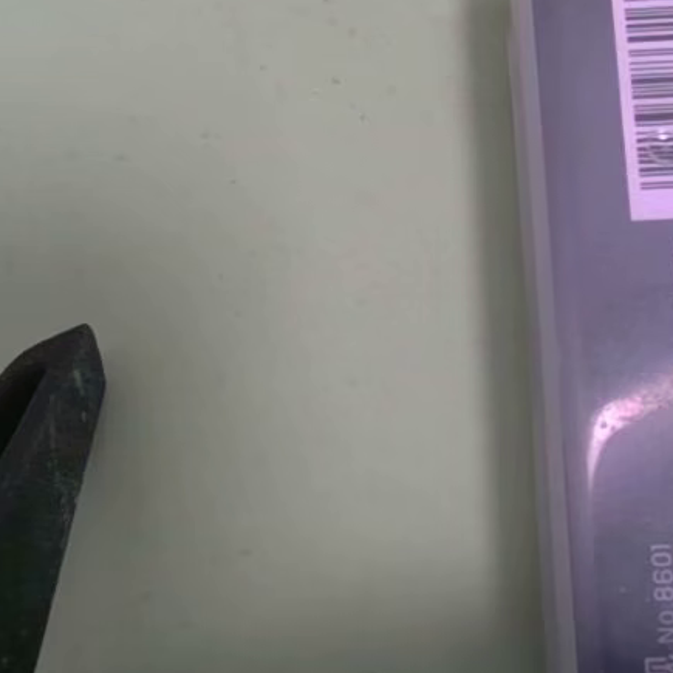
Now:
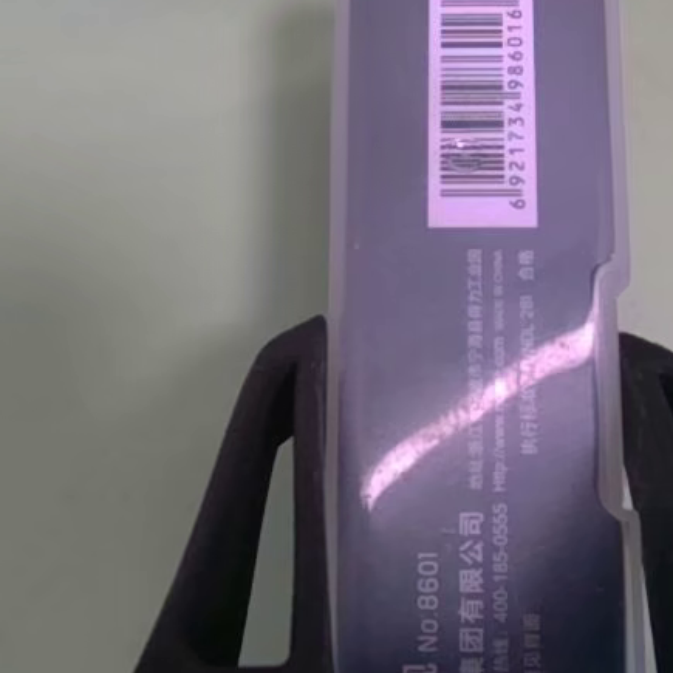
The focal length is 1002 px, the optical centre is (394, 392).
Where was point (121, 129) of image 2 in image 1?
[69, 71]
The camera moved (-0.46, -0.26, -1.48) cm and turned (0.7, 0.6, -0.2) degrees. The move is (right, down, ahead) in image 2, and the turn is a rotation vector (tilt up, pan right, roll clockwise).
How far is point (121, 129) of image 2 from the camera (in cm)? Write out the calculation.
Same point in image 1: (69, 71)
Lens distortion: small
With the camera's turn undone = (69, 71) rotated by (-0.7, -0.6, 0.2) degrees = (60, 82)
Disparity in x = 60 - 121 = -61 px
Pixels from centre = 60 - 394 = -334 px
Depth = (focal length * move right - pixels from centre * move ahead) / disparity = (1002 * (-0.46) - (-334) * (-1.48)) / (-61) = (-460.92 - 494.32) / (-61) = -955.24 / (-61) = 15.7 cm
